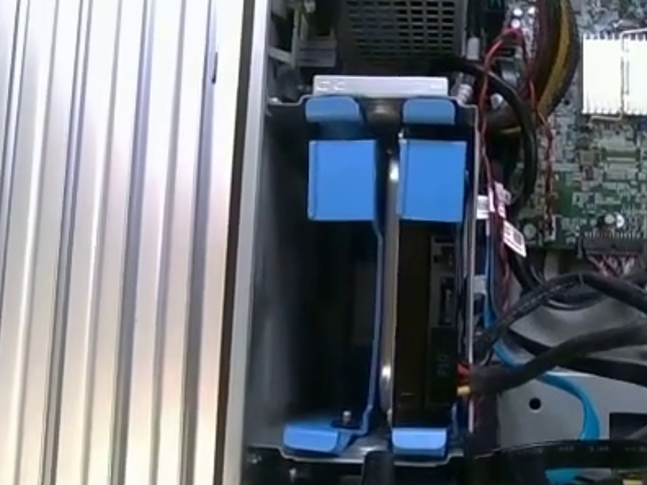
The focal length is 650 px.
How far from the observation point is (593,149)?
1.090ft

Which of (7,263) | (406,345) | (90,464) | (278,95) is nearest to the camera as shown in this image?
(406,345)

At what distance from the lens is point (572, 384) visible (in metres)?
0.235

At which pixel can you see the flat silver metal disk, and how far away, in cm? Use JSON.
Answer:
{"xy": [423, 322], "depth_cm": 20.3}

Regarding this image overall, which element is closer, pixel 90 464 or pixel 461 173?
pixel 461 173

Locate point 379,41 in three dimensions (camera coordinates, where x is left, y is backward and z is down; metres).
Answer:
(-0.026, -0.298, -0.091)

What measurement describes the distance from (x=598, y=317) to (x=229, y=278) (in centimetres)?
21.8

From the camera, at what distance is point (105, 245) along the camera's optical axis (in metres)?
0.382

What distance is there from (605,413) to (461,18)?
171mm

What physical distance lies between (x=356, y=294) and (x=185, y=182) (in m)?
0.122

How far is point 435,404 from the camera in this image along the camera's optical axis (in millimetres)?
195

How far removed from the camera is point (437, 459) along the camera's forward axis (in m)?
0.191

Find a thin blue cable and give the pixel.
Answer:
(590, 415)

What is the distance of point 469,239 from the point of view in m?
0.207

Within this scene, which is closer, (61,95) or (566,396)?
(566,396)

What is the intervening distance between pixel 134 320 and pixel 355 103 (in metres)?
0.217

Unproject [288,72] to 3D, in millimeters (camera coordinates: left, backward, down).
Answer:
(12, -232, -59)

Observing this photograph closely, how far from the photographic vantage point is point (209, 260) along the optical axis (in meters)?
0.374

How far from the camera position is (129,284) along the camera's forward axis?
0.376 m
